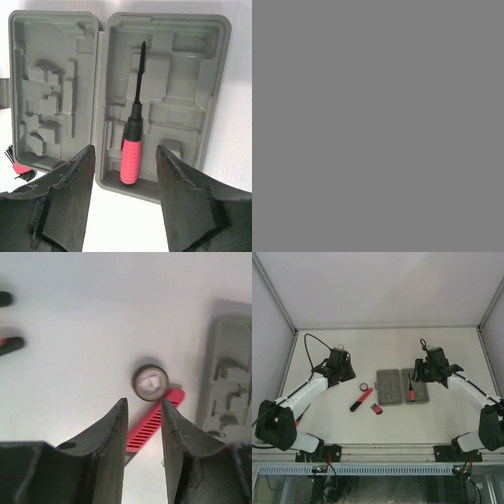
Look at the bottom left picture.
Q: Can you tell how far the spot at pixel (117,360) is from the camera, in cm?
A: 24.7 centimetres
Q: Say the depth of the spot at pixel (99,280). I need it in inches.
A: 8.9 inches
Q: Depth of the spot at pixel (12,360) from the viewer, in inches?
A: 8.8 inches
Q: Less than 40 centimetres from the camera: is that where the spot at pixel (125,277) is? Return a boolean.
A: true
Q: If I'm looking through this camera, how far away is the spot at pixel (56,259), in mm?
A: 213 millimetres
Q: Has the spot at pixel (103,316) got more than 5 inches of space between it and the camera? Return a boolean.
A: true
